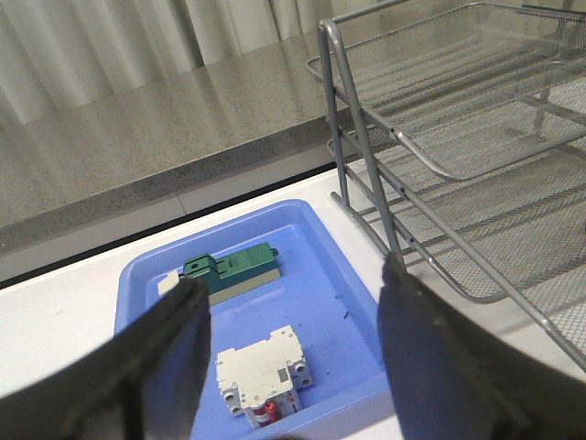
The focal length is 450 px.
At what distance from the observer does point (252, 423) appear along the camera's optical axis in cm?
37.1

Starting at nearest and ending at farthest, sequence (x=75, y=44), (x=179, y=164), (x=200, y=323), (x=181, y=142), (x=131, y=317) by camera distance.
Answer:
1. (x=200, y=323)
2. (x=131, y=317)
3. (x=179, y=164)
4. (x=181, y=142)
5. (x=75, y=44)

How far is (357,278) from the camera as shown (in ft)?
1.508

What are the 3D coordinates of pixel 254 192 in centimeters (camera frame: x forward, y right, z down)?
(73.2, -6.5, -1.2)

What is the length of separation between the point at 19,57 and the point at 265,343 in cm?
109.1

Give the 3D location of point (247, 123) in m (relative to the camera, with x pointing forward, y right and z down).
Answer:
(0.750, -0.077, -0.127)

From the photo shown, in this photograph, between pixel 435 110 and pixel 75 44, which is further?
pixel 75 44

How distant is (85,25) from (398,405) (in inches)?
50.00

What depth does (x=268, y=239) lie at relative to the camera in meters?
0.608

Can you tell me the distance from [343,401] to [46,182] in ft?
2.057

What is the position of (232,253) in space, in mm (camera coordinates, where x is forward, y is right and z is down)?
(604, -83, 72)

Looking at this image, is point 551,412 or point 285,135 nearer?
point 551,412

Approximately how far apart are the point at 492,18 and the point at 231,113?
0.446 m

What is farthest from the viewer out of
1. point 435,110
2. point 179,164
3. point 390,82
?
point 179,164

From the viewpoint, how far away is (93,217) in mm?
674

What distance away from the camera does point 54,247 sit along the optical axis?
0.684 m

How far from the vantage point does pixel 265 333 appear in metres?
0.467

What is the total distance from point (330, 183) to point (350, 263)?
0.777 ft

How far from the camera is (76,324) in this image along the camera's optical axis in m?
0.569

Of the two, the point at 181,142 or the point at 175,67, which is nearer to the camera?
the point at 181,142

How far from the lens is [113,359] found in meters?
0.077

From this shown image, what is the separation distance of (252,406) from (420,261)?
0.244 metres

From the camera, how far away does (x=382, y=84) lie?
0.555 meters
